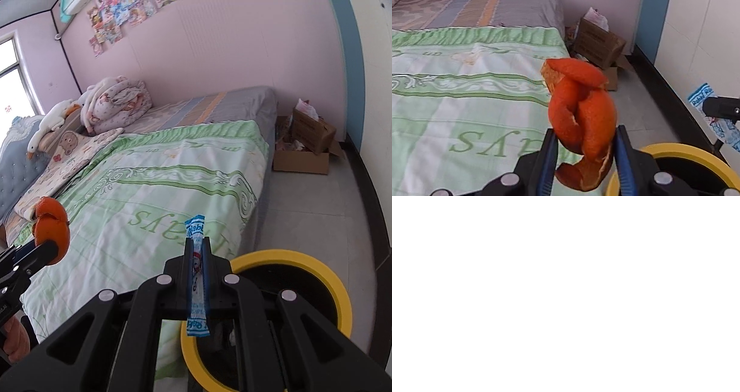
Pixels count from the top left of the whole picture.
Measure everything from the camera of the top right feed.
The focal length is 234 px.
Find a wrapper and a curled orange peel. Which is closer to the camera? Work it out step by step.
Wrapper: at (723, 123), depth ~ 18.7 cm
Curled orange peel: at (581, 112), depth ~ 11.1 cm
Depths: 11.1 < 18.7
Answer: curled orange peel
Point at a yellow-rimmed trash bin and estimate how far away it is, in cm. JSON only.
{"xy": [684, 151], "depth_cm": 41.2}
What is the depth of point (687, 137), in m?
1.098
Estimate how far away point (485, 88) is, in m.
0.495
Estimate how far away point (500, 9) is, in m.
1.085
